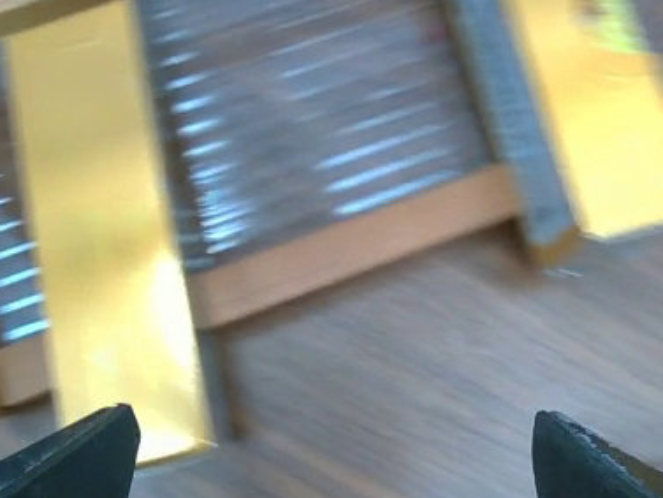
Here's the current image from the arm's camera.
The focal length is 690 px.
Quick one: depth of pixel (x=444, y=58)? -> approx. 28.2 centimeters
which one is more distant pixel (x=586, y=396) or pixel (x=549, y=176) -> pixel (x=586, y=396)
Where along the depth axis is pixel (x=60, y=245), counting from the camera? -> approx. 20.2 centimeters
